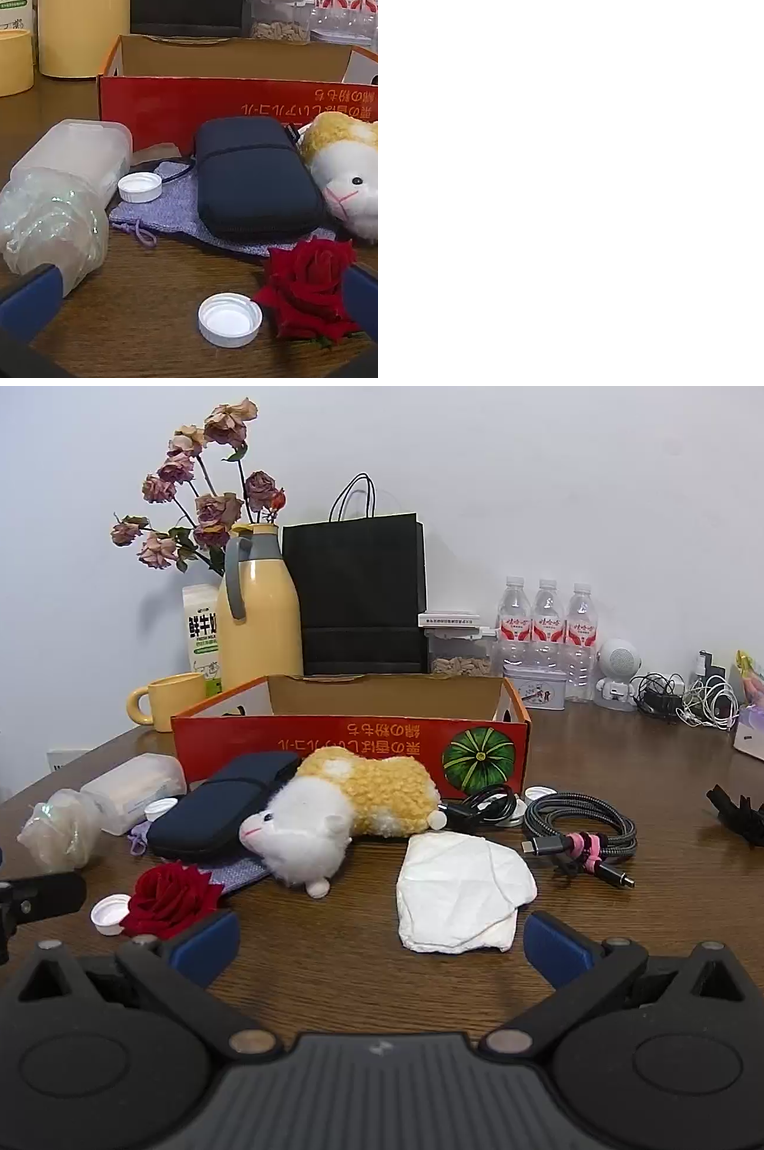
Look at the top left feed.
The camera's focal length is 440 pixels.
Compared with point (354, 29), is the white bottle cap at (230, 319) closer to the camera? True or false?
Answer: True
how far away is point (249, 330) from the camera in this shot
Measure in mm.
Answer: Estimated at 196 mm.
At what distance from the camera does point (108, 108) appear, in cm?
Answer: Somewhere near 34.7 cm.
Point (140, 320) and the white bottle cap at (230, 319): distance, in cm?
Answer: Just about 4.4 cm.
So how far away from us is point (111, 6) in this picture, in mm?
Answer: 572 mm, roughly.
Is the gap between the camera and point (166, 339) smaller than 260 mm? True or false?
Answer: True
